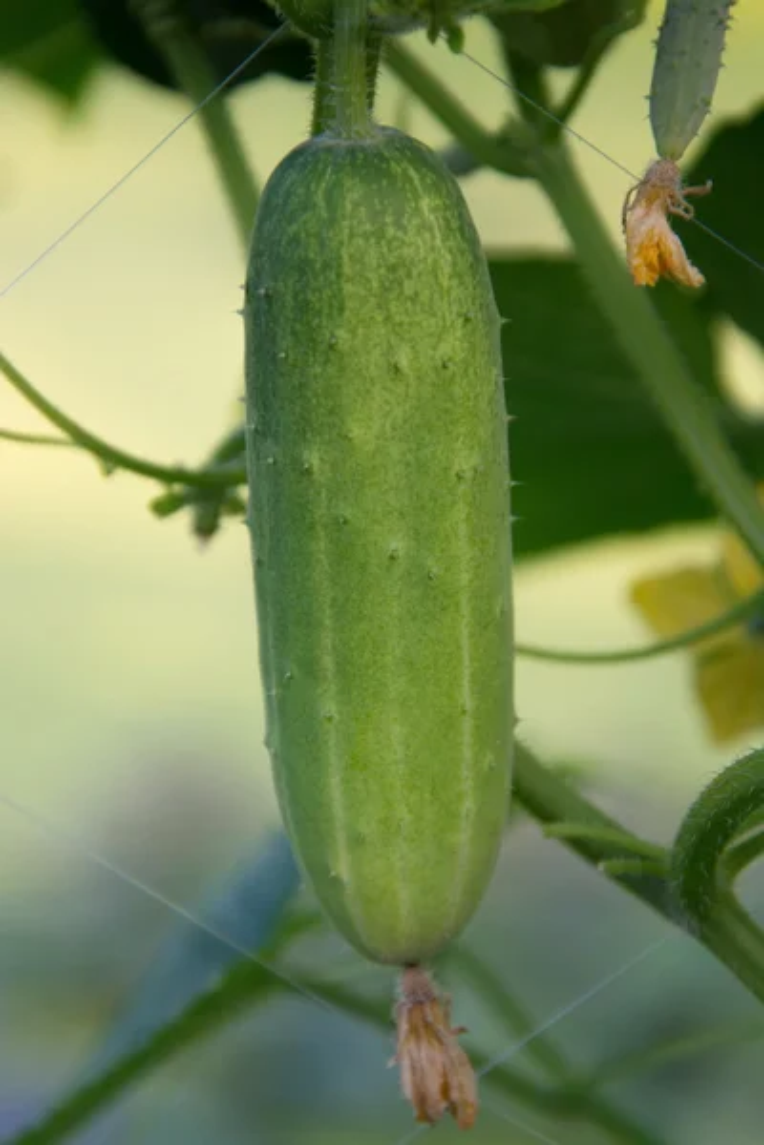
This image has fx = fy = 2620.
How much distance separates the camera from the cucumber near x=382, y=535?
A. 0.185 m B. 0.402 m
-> B. 0.402 m
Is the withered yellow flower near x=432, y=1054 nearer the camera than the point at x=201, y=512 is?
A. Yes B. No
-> A. Yes
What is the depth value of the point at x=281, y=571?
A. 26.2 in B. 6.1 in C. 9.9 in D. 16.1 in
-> D. 16.1 in
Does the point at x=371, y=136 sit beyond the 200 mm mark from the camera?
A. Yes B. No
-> A. Yes
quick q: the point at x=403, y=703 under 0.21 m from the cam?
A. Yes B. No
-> B. No
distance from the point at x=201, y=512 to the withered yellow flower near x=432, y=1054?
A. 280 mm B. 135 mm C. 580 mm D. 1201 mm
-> B. 135 mm
